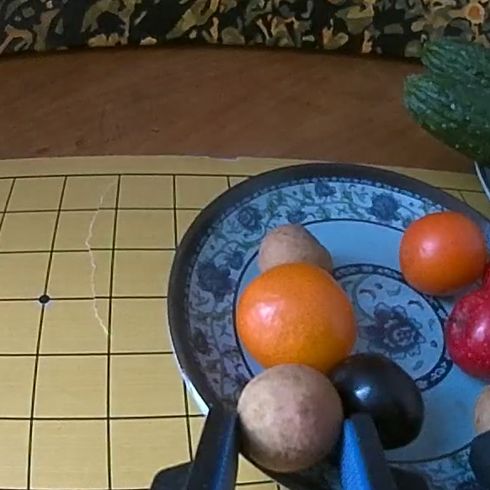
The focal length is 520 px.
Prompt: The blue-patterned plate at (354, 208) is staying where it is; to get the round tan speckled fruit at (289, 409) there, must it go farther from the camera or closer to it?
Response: farther

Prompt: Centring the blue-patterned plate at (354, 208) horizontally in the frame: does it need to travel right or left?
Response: left

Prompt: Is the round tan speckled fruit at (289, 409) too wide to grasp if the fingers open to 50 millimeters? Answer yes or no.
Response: no

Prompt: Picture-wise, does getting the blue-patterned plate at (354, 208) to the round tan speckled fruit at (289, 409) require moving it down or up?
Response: down

